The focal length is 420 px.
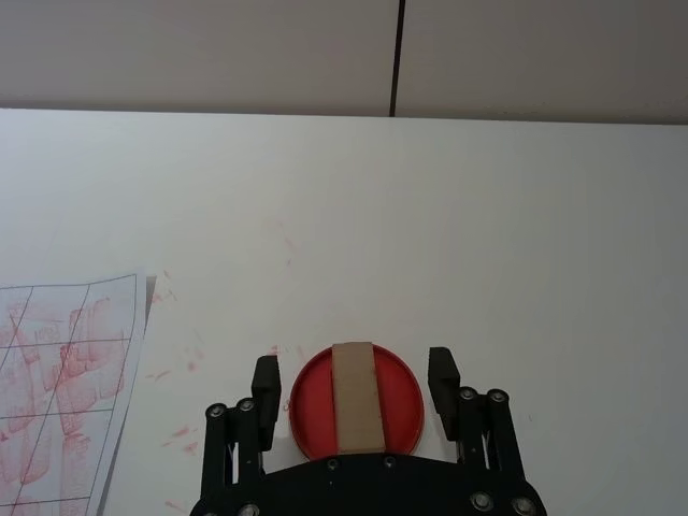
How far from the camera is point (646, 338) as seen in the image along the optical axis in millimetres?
245

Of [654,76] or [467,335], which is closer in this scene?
[467,335]

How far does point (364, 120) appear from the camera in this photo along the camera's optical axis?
0.340 metres

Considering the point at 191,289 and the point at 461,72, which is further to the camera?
the point at 461,72

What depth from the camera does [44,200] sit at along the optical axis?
29.5 centimetres

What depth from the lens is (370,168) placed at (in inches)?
12.29

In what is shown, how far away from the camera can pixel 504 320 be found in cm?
25.1

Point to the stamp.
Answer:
(357, 397)

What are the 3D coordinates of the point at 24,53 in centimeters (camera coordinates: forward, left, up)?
(32.8, 24.9, 16.1)

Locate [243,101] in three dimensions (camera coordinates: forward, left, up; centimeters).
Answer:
(35.0, 8.2, 13.0)

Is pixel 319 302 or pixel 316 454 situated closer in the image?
pixel 316 454

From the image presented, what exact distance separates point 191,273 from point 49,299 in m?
0.085

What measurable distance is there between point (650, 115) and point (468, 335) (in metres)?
0.254

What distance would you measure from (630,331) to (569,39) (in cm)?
20.2

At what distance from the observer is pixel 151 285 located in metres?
0.263

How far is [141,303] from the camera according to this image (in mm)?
256

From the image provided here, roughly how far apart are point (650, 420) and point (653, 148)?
206 mm

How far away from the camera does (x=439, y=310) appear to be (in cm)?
25.5
